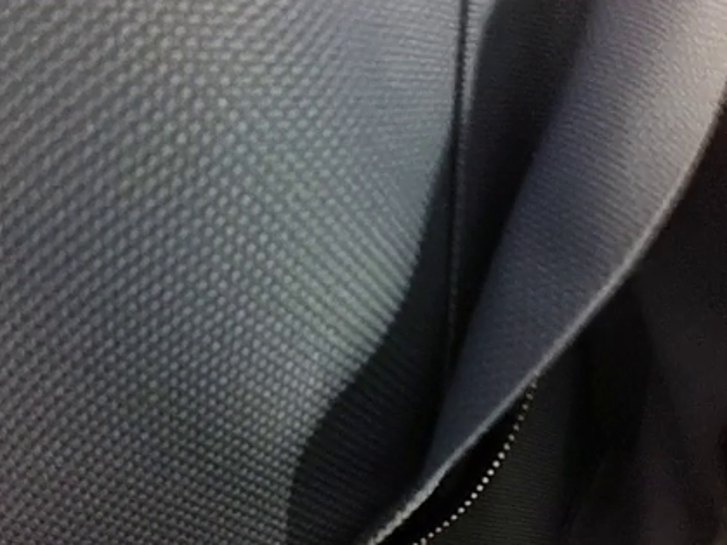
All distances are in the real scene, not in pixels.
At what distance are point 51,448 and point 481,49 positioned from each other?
8.8 cm

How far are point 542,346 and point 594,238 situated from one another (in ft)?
0.064

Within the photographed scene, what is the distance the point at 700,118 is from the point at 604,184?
2.0 cm

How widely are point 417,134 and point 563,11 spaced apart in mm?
42

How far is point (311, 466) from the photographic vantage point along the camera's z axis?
0.087 m

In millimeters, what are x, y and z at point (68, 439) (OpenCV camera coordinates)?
(-36, 20, 64)

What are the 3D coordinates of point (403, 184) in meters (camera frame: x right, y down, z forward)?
(0.006, -0.013, 0.088)

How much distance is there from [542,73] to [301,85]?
2.05 inches

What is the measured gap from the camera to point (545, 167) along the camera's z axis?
9.8 centimetres

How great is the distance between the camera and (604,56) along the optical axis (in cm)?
9.2

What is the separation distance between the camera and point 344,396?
8.8 centimetres

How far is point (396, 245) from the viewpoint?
0.089 meters

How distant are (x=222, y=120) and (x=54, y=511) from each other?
0.173 ft

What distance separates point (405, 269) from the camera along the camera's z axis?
0.298 ft

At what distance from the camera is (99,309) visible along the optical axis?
6.4 centimetres

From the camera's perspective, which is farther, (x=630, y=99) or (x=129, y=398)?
(x=630, y=99)

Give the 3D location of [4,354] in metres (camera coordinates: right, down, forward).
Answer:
(-0.041, 0.009, 0.058)

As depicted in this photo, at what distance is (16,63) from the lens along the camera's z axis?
0.053m

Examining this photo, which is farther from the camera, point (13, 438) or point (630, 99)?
point (630, 99)

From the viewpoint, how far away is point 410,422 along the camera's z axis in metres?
0.097
